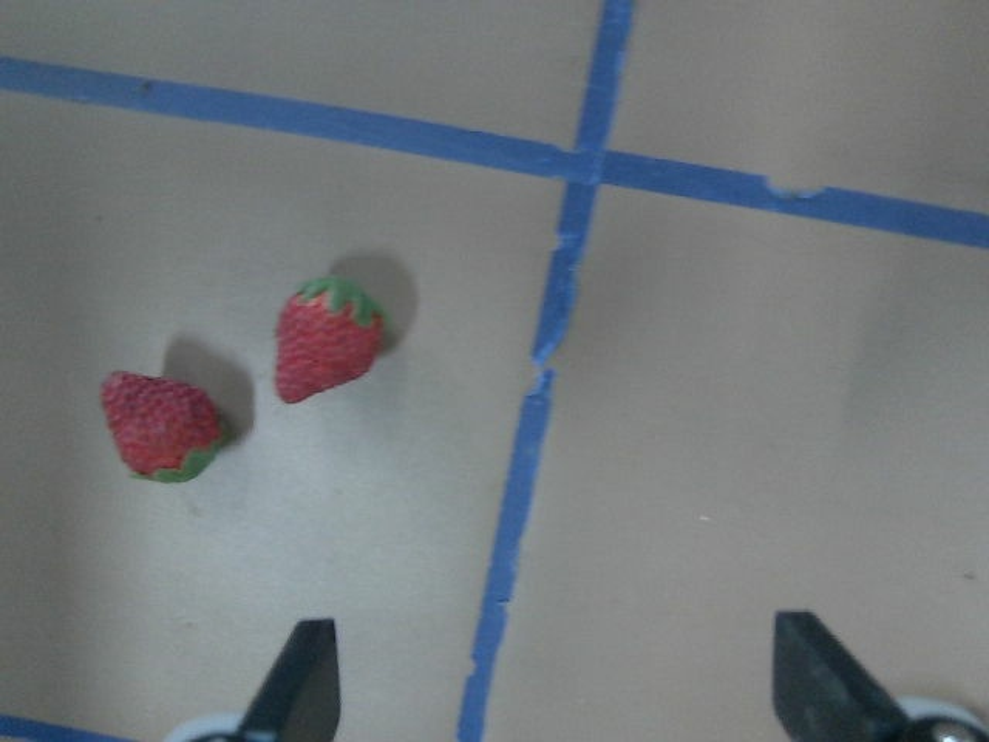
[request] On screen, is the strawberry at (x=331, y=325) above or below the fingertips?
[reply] Above.
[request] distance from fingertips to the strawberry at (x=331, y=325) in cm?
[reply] About 10.2 cm.
